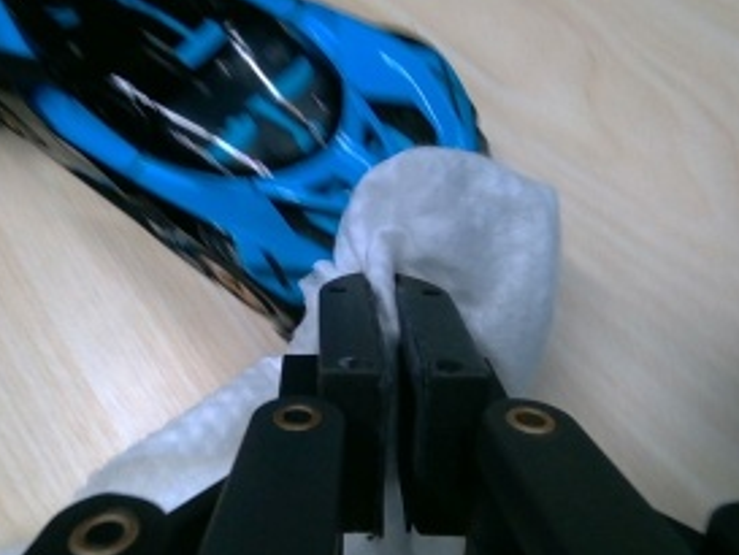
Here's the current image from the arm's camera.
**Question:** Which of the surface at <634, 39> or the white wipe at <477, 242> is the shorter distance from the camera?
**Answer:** white wipe at <477, 242>

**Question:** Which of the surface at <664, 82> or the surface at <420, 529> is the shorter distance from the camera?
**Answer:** surface at <420, 529>

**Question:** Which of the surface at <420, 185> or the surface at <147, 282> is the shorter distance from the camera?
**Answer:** surface at <420, 185>

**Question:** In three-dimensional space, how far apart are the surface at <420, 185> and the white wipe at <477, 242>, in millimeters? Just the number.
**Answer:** 13

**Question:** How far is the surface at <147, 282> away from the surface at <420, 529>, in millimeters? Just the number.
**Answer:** 88

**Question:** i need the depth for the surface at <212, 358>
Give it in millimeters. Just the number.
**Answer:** 125

